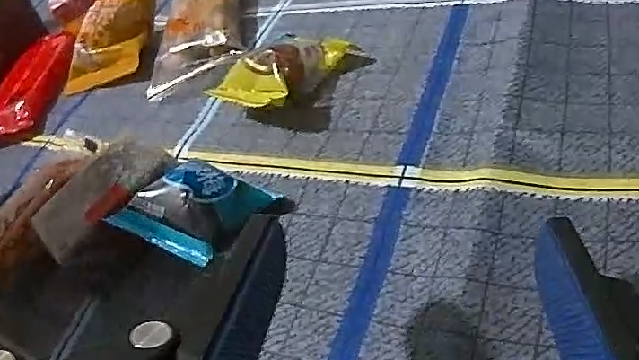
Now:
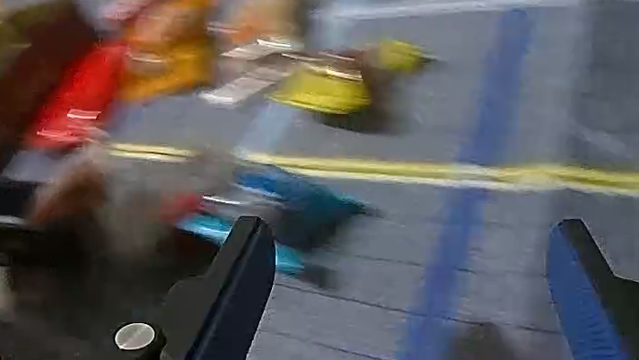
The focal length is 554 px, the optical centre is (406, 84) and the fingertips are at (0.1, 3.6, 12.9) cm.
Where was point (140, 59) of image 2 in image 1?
[80, 51]
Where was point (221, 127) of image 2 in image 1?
[155, 121]
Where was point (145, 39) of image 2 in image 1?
[87, 30]
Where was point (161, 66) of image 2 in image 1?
[99, 59]
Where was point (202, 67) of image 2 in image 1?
[140, 61]
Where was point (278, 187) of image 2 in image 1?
[207, 183]
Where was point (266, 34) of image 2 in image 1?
[206, 28]
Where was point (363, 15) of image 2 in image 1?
[305, 12]
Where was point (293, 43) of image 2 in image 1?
[233, 38]
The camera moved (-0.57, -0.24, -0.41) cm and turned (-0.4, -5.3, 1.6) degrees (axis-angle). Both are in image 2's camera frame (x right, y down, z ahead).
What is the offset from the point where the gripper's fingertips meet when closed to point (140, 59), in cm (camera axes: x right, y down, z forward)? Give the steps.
Same point in image 1: (80, 51)
Lens distortion: too large to triangulate
Depth: about 30.5 cm
Right of the camera: about -16.0 cm
Down from the camera: about -1.5 cm
Offset = (right, down, depth) - fingertips = (-16.0, -1.5, 30.5) - (0.1, 3.6, 12.9) = (-16.1, -5.1, 17.6) cm
Between the fingers? no
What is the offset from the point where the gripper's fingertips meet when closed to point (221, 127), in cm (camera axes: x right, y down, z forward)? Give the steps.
Same point in image 1: (155, 121)
Lens distortion: too large to triangulate
Depth: about 26.1 cm
Right of the camera: about -9.1 cm
Down from the camera: about 2.1 cm
Offset = (right, down, depth) - fingertips = (-9.1, 2.1, 26.1) - (0.1, 3.6, 12.9) = (-9.2, -1.5, 13.2) cm
Between the fingers? no
